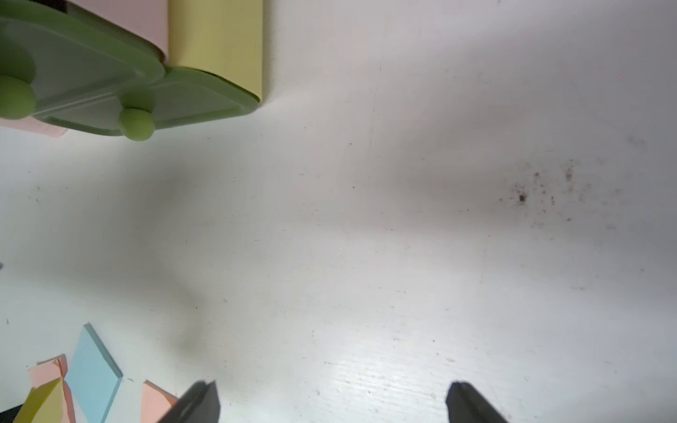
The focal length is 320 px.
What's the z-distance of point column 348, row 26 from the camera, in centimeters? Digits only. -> 20.9
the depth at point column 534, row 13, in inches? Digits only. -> 6.6
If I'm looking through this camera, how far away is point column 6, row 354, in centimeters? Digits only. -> 41.9
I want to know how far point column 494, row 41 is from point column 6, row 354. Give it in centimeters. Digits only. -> 65.9
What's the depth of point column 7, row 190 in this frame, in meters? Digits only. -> 0.419
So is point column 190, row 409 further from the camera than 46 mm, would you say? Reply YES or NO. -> YES
